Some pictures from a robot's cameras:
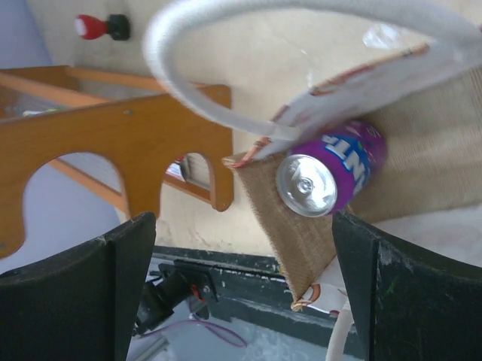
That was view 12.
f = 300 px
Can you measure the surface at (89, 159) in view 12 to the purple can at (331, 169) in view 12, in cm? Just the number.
37.0
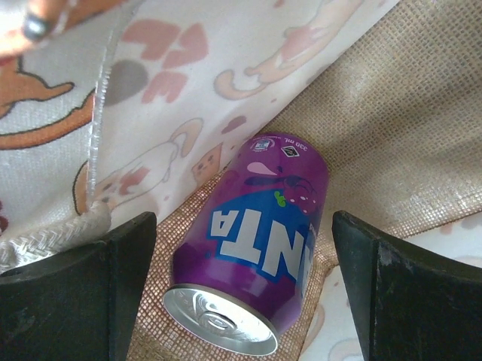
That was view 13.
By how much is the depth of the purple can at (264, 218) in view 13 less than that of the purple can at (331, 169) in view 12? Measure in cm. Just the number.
9.1
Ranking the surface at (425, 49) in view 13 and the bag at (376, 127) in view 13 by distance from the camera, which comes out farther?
bag at (376, 127) in view 13
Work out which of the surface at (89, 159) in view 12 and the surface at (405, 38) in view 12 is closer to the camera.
surface at (405, 38) in view 12
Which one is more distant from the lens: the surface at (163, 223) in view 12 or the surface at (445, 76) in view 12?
surface at (163, 223) in view 12
